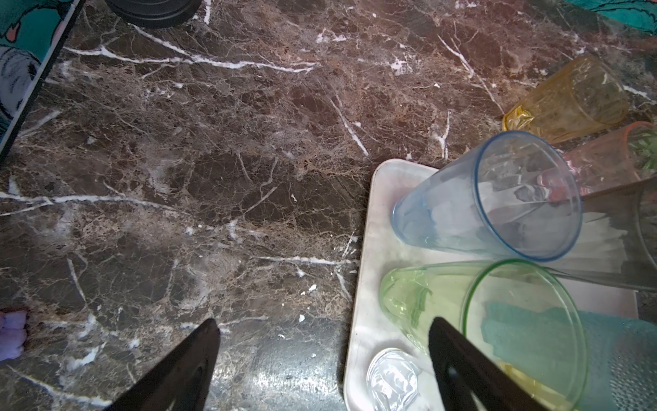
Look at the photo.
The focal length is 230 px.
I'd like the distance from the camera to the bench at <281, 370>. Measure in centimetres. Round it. 23
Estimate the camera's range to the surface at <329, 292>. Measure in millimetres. 254
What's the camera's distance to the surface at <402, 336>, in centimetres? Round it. 25
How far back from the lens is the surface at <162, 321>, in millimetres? 222
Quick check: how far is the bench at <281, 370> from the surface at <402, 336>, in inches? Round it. 5
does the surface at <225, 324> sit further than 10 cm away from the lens Yes.
